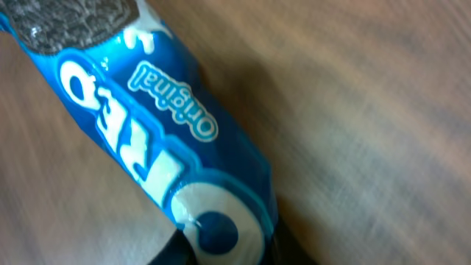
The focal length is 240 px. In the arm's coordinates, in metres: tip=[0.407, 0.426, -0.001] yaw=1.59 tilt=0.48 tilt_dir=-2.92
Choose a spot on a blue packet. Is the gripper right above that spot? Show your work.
Blue packet: at (116, 65)
Spot straight below the gripper: (232, 219)
Error right in the image ≈ -0.031 m
Error up in the image ≈ 0.053 m
Image right, in the arm's axes = (cos(yaw), sin(yaw)) = (cos(1.59), sin(1.59)) = (-0.019, 1.000)
Image up, in the arm's axes = (-sin(yaw), cos(yaw)) = (-1.000, -0.019)
Move = error right × image right + error up × image up = -0.031 × (-0.019, 1.000) + 0.053 × (-1.000, -0.019) = (-0.052, -0.032) m
New position = tip + move = (0.407, 0.426) + (-0.052, -0.032) = (0.355, 0.394) m
Distance to move = √((-0.052)² + (-0.032)²) = 0.061 m
Lined up (within 0.02 m)? 0.061 ≥ 0.02, so no
